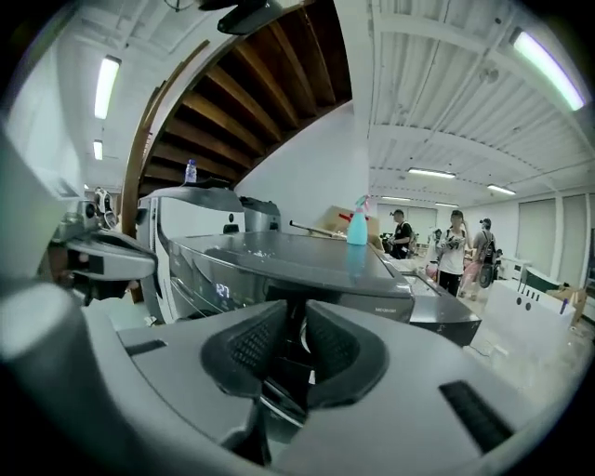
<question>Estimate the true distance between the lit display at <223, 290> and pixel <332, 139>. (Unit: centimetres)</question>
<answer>191.4</answer>
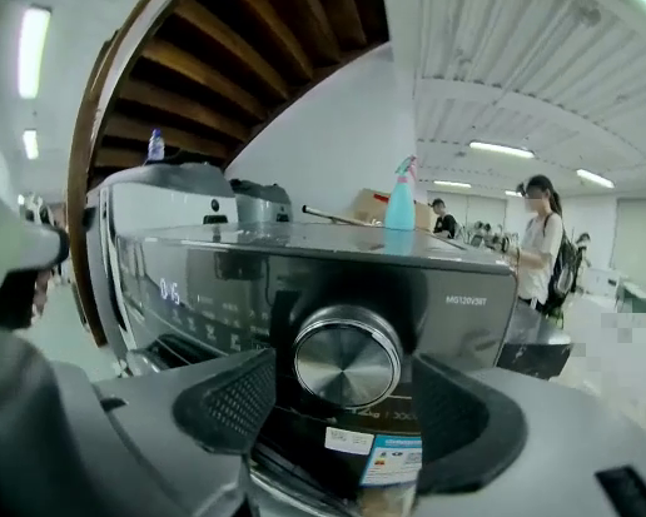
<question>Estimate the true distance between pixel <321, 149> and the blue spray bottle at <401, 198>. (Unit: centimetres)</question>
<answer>133.4</answer>
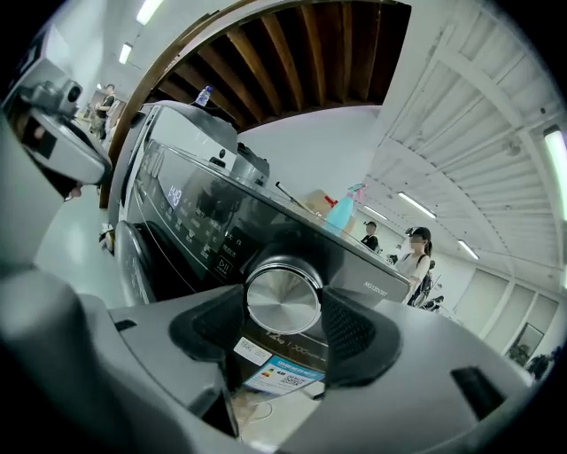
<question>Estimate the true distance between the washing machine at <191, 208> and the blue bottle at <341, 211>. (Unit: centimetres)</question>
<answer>47.8</answer>
